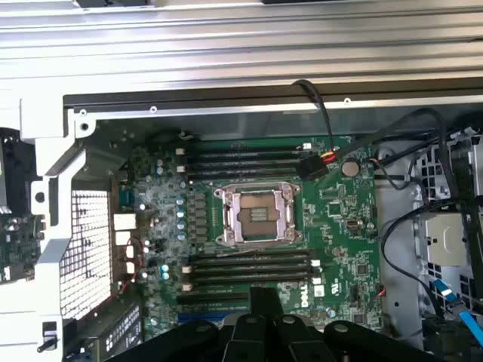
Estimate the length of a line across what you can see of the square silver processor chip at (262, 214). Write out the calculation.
Real size ≈ 8.3 cm
Edges: (223, 216), (293, 214)
Size in the image = sqrt((293 - 223)^2 + (216 - 214)^2) = 70 px
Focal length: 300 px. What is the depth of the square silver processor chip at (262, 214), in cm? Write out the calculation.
Distance from the camera = focal length * real size / size in the image = 300 * 8.3 / 70 = 35.6 cm
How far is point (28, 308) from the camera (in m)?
0.369
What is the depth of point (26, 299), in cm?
36.9
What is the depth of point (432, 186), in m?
0.344
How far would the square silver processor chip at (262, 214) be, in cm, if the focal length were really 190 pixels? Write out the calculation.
Distance from the camera = focal length * real size / size in the image = 190 * 8.3 / 70 = 22.5 cm
